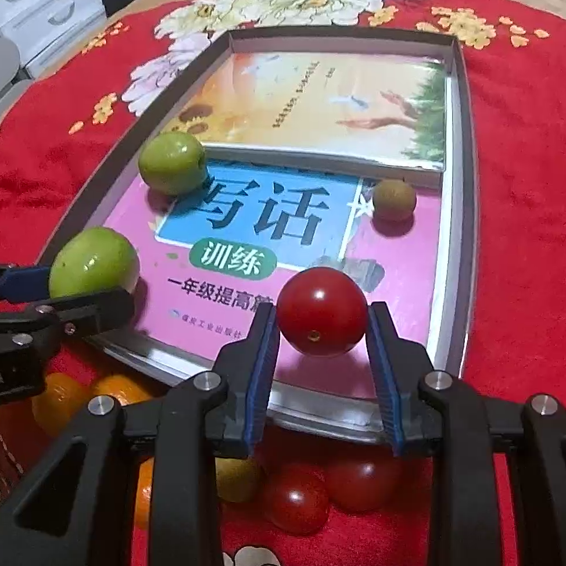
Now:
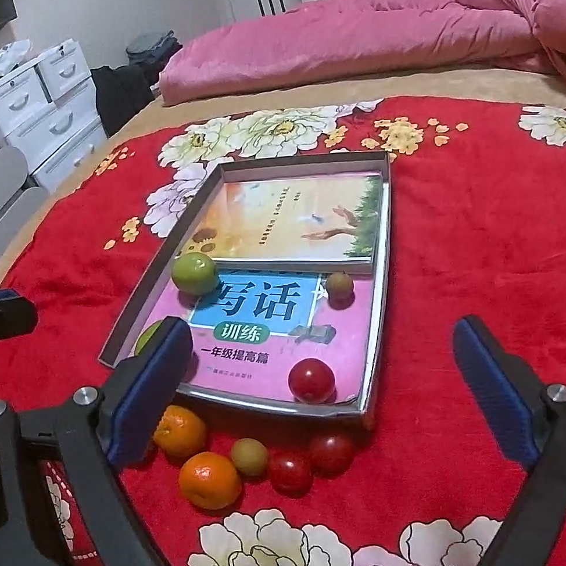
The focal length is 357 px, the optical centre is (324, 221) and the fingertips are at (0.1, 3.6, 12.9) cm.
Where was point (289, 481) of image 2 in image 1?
[293, 517]
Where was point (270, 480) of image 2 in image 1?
[263, 510]
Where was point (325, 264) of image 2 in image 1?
[370, 164]
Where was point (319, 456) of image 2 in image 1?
[341, 487]
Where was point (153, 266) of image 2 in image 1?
[118, 151]
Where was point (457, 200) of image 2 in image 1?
[545, 113]
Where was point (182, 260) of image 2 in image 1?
[157, 142]
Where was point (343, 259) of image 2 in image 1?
[397, 161]
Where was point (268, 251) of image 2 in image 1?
[285, 137]
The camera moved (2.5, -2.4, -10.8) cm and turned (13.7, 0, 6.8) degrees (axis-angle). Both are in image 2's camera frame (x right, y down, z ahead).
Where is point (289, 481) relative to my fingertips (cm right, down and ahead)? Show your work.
In image 1: (293, 517)
Lens distortion: too large to triangulate
Depth by eye: about 17.8 cm
Right of the camera: about -2.2 cm
Down from the camera: about 16.2 cm
Offset = (right, down, depth) - fingertips = (-2.2, 16.2, 17.8) - (0.1, 3.6, 12.9) = (-2.3, 12.6, 4.9) cm
Would the fingertips close on that exact spot? no
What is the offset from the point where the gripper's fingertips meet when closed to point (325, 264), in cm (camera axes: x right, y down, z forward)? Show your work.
In image 1: (370, 164)
Lens distortion: small
With the camera's turn undone = (370, 164) rotated by (-13.7, 0, -6.8) degrees = (368, 245)
Parallax in x = 368 - 325 = 43 px
Pixels from centre = 368 - 324 = 44 px
Depth = (focal length * move right - pixels from centre * move ahead) / parallax = (357 * 2.5 - 44 * (-10.8)) / 43 = (892.5 - (-475.2)) / 43 = 1367.7 / 43 = 31.8 cm
Right of the camera = (x - centre x) * depth / focal length = (325 - 324) * 31.8 / 357 = 0.1 cm
Down from the camera = (y - centre y) * depth / focal length = (264 - 221) * 31.8 / 357 = 3.8 cm
Offset = (right, down, depth) - fingertips = (0.1, 3.8, 31.8) - (0.1, 3.6, 12.9) = (0.0, 0.2, 18.9) cm
Would the fingertips close on that exact spot? no
